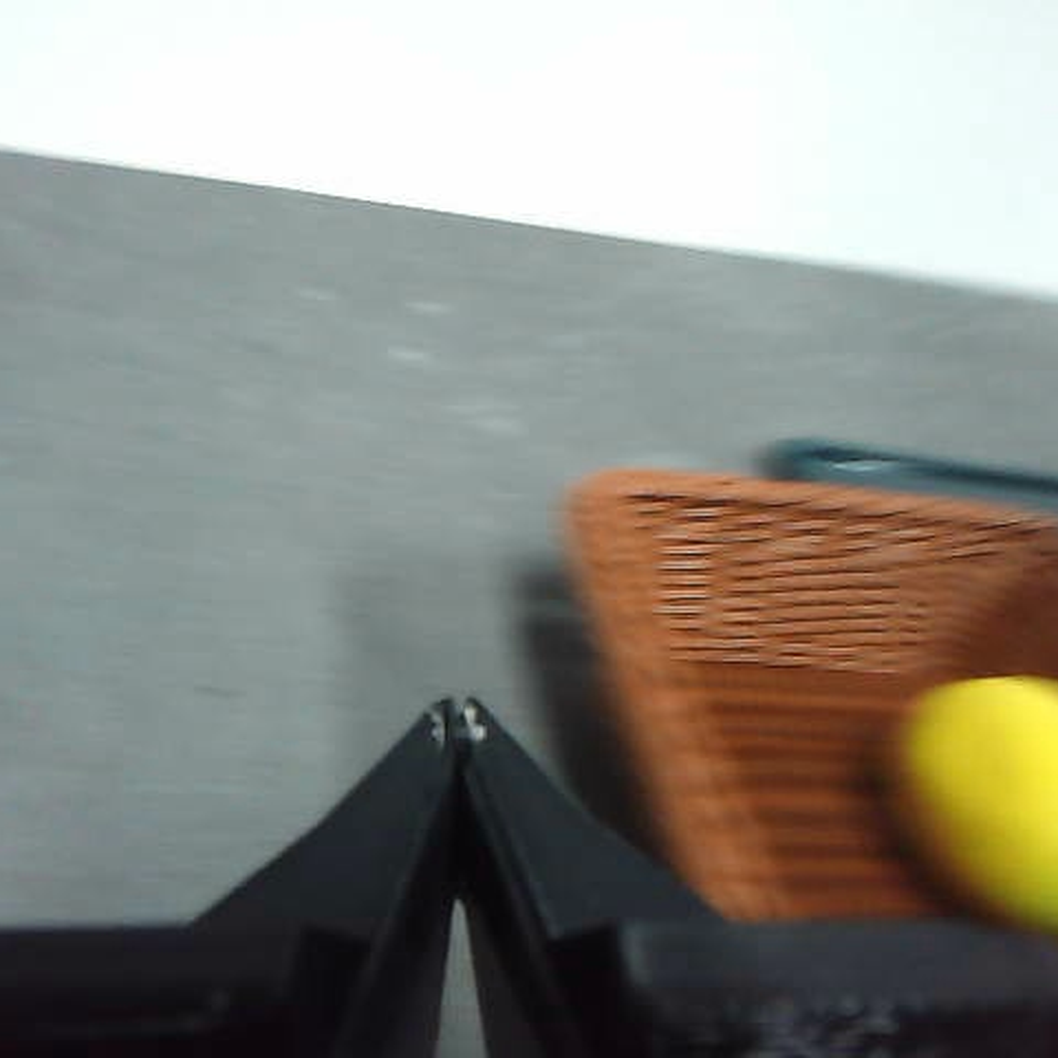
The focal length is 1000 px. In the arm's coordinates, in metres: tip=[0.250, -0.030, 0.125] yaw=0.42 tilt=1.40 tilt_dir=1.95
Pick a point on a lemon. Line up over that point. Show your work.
Lemon: at (1030, 805)
Going straight down, the gripper lands: below the picture
Offset right in the picture ≈ 0.153 m
Offset up in the picture ≈ 0.072 m
Picture right, in the arm's axes = (cos(yaw), sin(yaw)) = (cos(0.42), sin(0.42)) = (0.913, 0.408)
Picture up, in the arm's axes = (-sin(yaw), cos(yaw)) = (-0.408, 0.913)
Move = offset right × picture right + offset up × picture up = 0.153 × (0.913, 0.408) + 0.072 × (-0.408, 0.913) = (0.110, 0.128) m
Target = tip + move = (0.250, -0.030) + (0.110, 0.128) = (0.360, 0.098) m
Length of the move = √(0.110² + 0.128²) = 0.169 m
Lined up to begin with (within 0.02 m)? 0.169 ≥ 0.02, so no
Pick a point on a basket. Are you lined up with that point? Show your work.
Basket: at (796, 660)
Going straight down, the gripper lands: below the picture
Offset right in the picture ≈ 0.139 m
Offset up in the picture ≈ 0.168 m
Picture right, in the arm's axes = (cos(yaw), sin(yaw)) = (cos(0.42), sin(0.42)) = (0.913, 0.408)
Picture up, in the arm's axes = (-sin(yaw), cos(yaw)) = (-0.408, 0.913)
Move = offset right × picture right + offset up × picture up = 0.139 × (0.913, 0.408) + 0.168 × (-0.408, 0.913) = (0.058, 0.210) m
Target = tip + move = (0.250, -0.030) + (0.058, 0.210) = (0.308, 0.180) m
Length of the move = √(0.058² + 0.210²) = 0.218 m
Lined up (within 0.02 m)? 0.218 ≥ 0.02, so no
